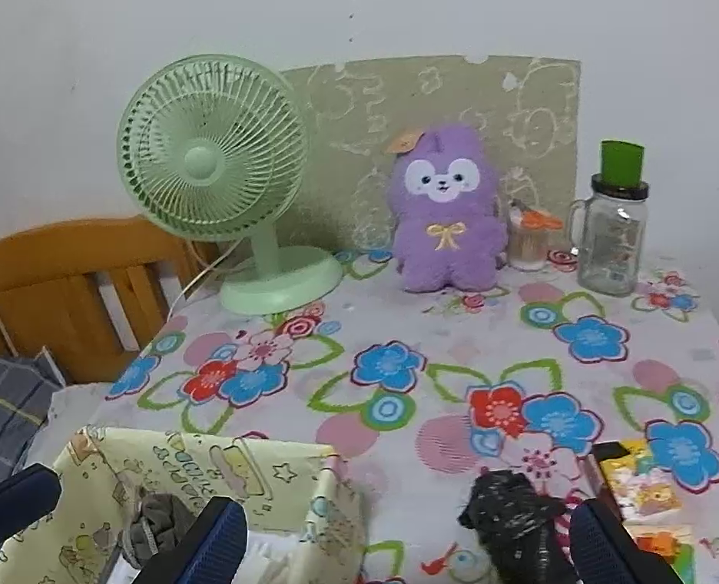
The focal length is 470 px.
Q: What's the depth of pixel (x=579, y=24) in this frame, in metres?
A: 0.506 metres
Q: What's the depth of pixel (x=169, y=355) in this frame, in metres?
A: 0.537 metres
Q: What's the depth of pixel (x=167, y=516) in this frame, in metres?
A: 0.264 metres
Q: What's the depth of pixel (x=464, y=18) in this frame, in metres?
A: 0.541 metres
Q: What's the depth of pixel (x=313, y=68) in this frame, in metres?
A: 0.610 metres
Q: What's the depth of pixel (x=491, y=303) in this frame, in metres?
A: 0.540 metres
